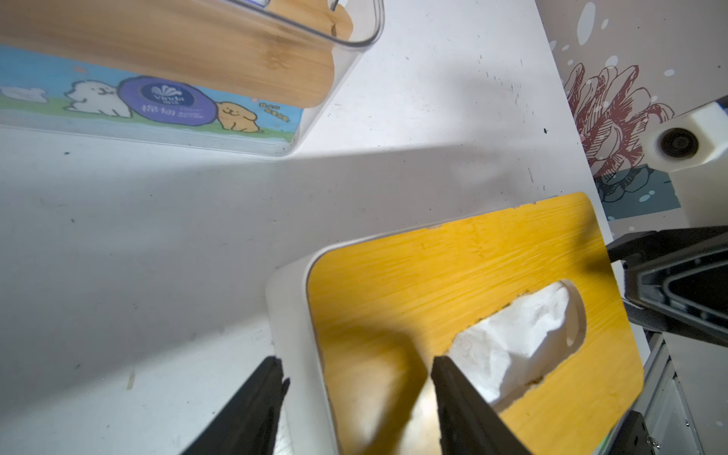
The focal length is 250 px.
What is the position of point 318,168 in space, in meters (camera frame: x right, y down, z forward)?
(-0.033, -0.040, 0.203)

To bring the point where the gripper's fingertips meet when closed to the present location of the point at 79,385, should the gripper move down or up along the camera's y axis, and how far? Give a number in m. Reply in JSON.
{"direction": "down", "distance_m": 0.022}

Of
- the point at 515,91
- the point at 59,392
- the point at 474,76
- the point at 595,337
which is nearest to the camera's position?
the point at 59,392

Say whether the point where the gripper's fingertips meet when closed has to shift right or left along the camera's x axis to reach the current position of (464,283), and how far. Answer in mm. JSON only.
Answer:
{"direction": "right", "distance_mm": 52}

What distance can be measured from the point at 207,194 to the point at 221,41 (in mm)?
84

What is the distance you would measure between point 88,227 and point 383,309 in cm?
15.6

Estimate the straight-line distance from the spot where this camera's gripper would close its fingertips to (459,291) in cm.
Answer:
6.0

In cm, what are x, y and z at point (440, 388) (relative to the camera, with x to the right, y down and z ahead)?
(2.7, 5.3, 8.7)

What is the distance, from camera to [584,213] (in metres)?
0.19

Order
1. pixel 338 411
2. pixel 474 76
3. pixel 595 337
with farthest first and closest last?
pixel 474 76 > pixel 595 337 > pixel 338 411

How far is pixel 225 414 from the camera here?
0.07m

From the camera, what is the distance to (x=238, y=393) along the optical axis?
7.6cm

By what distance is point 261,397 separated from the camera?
0.08 meters

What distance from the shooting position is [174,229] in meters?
0.15

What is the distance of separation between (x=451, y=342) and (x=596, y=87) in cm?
65.7

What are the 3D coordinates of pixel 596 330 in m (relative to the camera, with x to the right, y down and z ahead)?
(0.148, 0.063, 0.159)

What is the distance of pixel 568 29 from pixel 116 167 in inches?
30.24

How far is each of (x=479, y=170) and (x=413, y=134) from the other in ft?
0.34

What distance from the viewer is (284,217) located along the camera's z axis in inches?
7.19

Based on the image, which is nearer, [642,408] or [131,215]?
[131,215]

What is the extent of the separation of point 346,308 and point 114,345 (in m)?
0.13

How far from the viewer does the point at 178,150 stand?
0.16m

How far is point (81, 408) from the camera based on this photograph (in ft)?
0.39

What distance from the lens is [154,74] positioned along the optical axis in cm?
10.7

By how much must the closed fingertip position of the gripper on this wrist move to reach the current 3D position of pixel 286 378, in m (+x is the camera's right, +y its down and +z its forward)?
(-0.039, 0.027, 0.040)

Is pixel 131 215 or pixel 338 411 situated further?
pixel 131 215

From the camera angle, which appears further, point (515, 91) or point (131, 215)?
point (515, 91)
